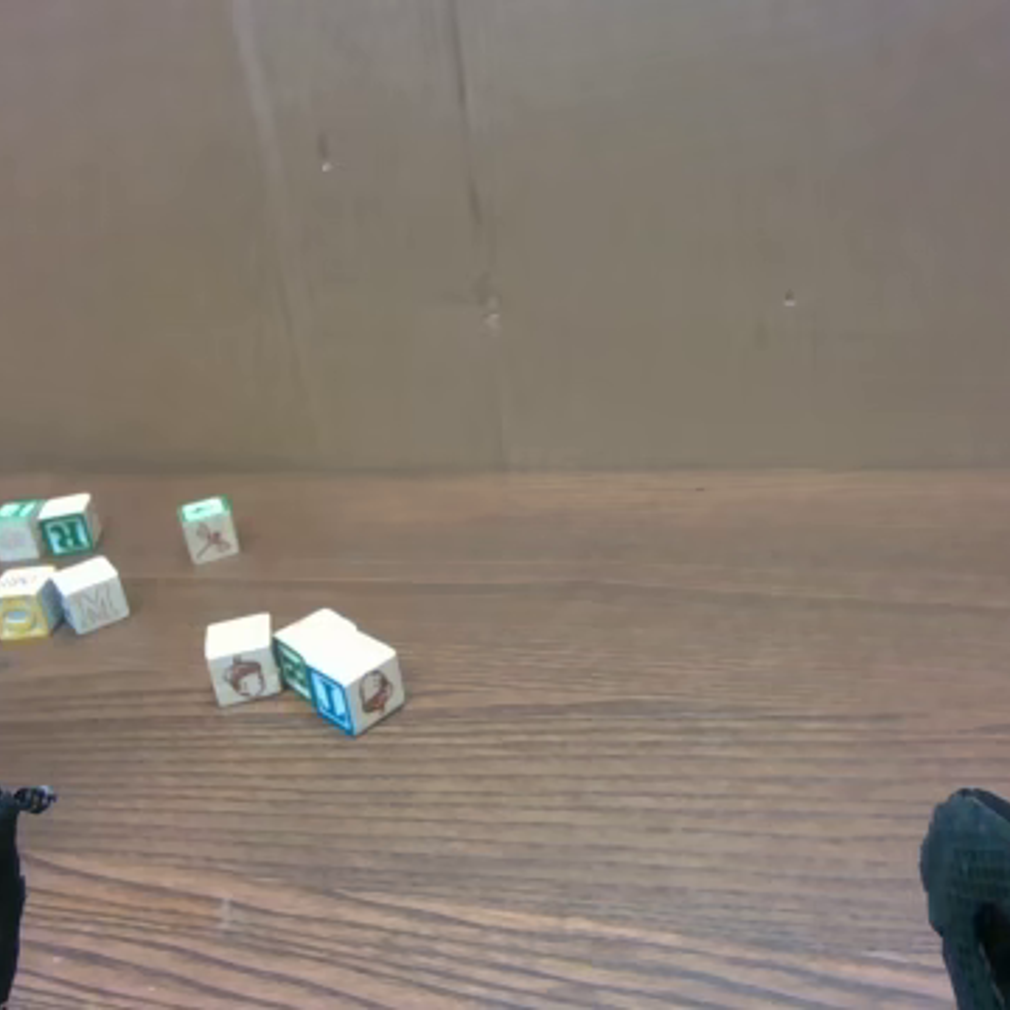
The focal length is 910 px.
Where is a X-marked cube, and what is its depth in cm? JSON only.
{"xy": [237, 641], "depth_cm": 43.3}
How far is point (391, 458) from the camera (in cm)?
68.1
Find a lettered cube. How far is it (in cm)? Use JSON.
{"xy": [26, 593], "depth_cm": 50.3}
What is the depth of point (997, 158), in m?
0.501
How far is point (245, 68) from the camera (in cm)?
58.4
